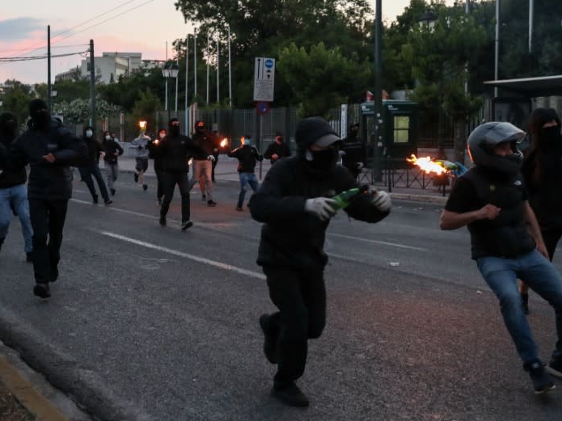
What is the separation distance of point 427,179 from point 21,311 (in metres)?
20.0

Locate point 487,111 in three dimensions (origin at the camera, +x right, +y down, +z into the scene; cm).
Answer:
(667, -319, 2957)

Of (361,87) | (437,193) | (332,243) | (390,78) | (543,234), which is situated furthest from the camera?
(390,78)

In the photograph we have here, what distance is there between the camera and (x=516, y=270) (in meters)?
5.45

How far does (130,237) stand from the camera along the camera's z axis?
1375cm

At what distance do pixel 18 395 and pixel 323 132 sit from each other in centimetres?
237

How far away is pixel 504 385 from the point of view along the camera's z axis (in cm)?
562

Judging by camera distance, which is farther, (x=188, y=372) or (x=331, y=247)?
(x=331, y=247)

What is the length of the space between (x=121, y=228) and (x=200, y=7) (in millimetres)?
57600

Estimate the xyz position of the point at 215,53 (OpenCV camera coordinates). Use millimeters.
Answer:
(-5202, -12460, 72842)

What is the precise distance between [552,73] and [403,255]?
20484 mm

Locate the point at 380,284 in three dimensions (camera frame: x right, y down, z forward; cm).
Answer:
(104, 77, 954)

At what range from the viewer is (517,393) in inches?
215

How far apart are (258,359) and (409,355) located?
106 cm

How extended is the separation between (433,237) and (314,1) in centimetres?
5608

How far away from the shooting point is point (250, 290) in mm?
9145

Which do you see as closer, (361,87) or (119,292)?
(119,292)

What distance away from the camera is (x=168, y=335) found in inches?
282

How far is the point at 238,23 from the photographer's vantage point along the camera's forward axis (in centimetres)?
6932

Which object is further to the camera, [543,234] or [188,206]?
[188,206]

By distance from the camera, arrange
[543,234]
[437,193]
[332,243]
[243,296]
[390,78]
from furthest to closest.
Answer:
[390,78] → [437,193] → [332,243] → [243,296] → [543,234]

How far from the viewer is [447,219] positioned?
18.1ft

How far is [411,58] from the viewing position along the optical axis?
27145 millimetres
